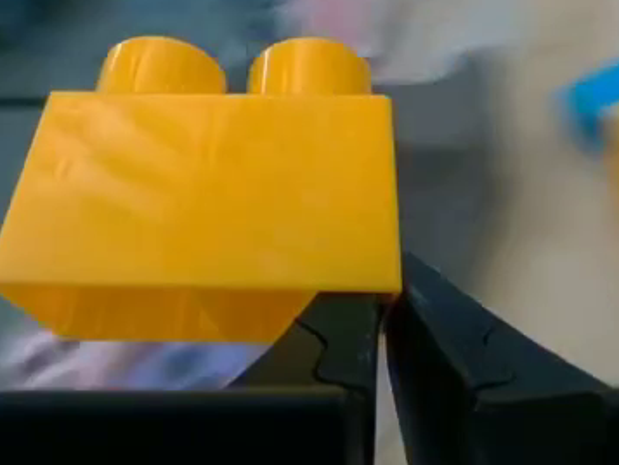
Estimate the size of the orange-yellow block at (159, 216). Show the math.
Actual size ~ 6.8 cm
Edges: (8, 215), (396, 219)
Size in the image = sqrt((396 - 8)**2 + (219 - 215)**2) = 388 px
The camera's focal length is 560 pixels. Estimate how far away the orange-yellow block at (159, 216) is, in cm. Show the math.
Distance from the camera = focal length * actual size / size in the image = 560 * 6.8 / 388 = 9.8 cm
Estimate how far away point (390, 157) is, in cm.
10.1
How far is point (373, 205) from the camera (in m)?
0.095
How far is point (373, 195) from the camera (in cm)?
9.7
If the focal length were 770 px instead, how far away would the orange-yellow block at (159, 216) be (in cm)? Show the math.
Distance from the camera = focal length * actual size / size in the image = 770 * 6.8 / 388 = 13.5 cm
